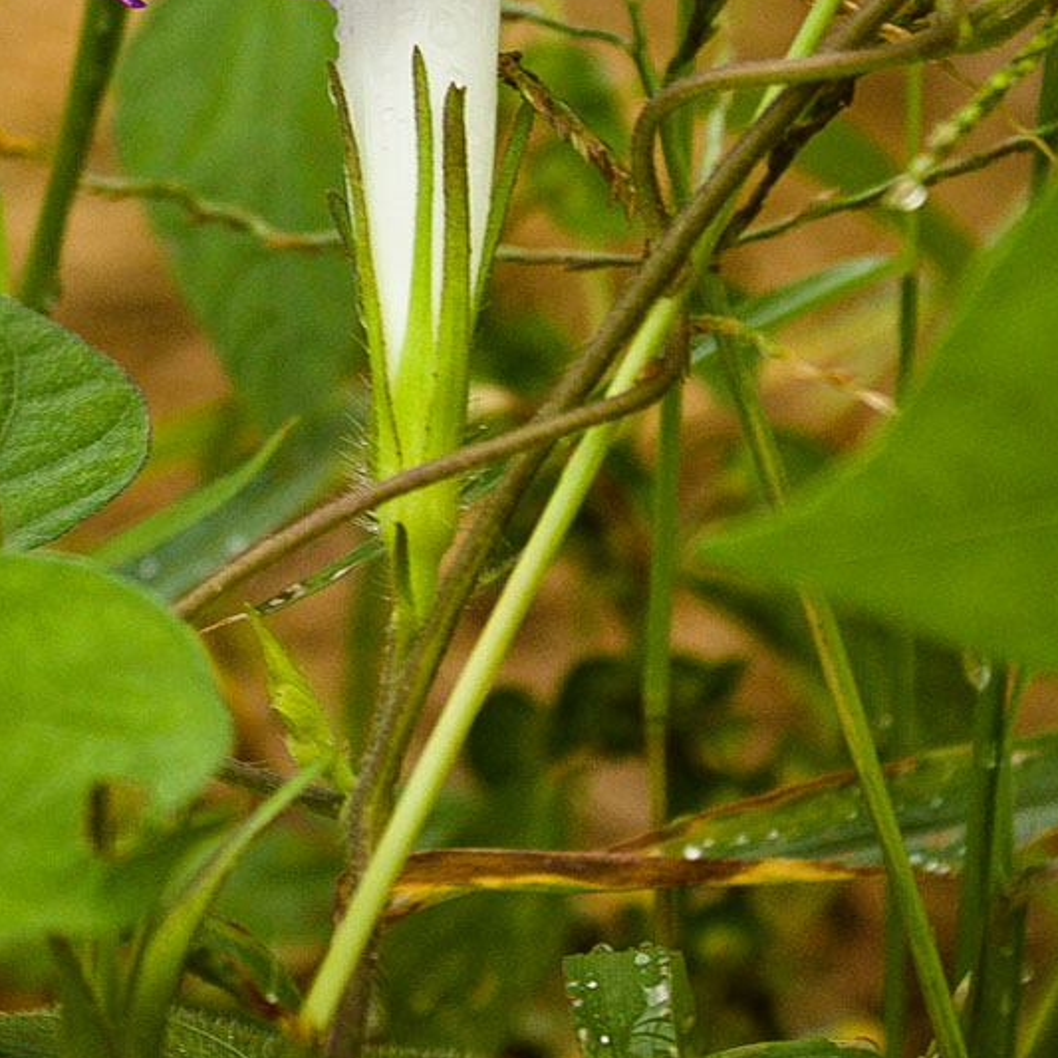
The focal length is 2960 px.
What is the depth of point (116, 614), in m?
0.12
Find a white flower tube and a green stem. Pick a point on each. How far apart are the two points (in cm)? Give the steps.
White flower tube: pixel (394, 124), depth ≈ 15.4 cm
Green stem: pixel (475, 687), depth ≈ 13.7 cm
Offset across the image ≈ 2.7 cm
Depth offset = 15.4 - 13.7 = 1.7 cm
Total distance = √(offset across the image² + depth offset²) = √(2.7² + 1.7²) = 3.2 cm
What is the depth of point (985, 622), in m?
0.11
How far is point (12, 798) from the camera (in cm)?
11.8
